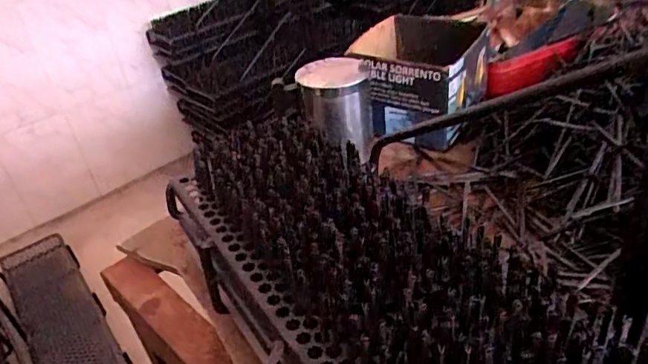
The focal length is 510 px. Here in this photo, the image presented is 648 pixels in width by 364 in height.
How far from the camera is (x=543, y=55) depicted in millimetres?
659

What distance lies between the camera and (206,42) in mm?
1458

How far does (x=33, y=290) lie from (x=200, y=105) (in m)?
0.66

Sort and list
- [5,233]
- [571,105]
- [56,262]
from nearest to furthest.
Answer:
[571,105]
[56,262]
[5,233]

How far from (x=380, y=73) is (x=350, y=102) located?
0.07 m

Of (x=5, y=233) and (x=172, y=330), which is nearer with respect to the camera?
(x=172, y=330)

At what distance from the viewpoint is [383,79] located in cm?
59.2

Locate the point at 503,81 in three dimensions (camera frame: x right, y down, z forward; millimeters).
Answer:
(233, -131, 661)

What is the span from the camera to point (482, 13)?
0.79 metres

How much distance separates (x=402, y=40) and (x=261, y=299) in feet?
1.69

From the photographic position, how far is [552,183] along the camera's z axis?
19.43 inches

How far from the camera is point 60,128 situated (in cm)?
145.2

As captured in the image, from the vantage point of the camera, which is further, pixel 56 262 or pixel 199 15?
pixel 199 15

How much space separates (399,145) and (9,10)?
106.7 cm

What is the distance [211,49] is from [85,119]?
0.42 m

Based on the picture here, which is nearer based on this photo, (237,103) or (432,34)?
(432,34)

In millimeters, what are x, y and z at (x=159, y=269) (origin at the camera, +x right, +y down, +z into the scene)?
(-161, 86, 498)

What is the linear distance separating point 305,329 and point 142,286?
252mm

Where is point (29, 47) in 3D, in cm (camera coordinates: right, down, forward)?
(-73.6, -33.7, 127.0)

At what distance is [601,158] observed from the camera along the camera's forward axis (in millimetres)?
433

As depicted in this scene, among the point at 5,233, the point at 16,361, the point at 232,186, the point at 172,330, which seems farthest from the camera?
the point at 5,233

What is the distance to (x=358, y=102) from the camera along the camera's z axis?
55.2 centimetres

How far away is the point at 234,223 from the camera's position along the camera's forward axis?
1.196 ft
